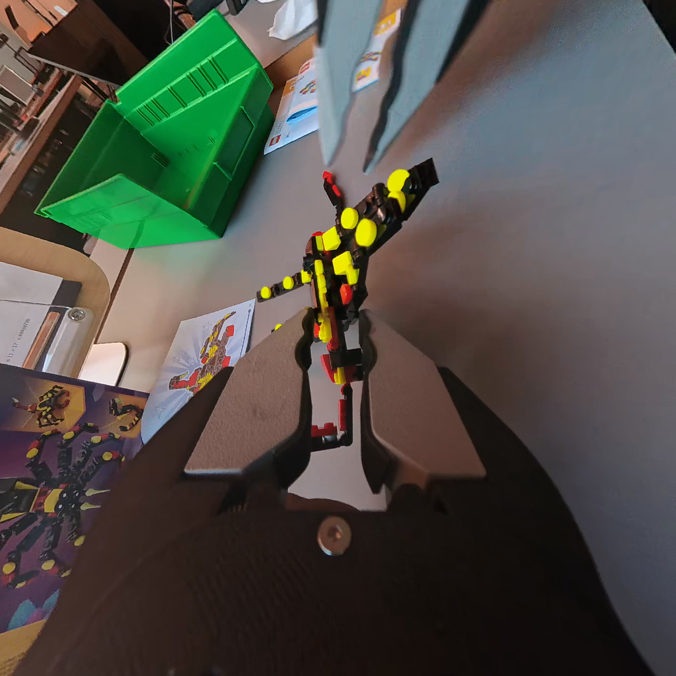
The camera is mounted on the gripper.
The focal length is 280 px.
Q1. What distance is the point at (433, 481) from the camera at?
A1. 6.3 cm

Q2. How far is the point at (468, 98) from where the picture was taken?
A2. 21.9 cm

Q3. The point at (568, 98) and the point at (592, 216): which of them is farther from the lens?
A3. the point at (568, 98)

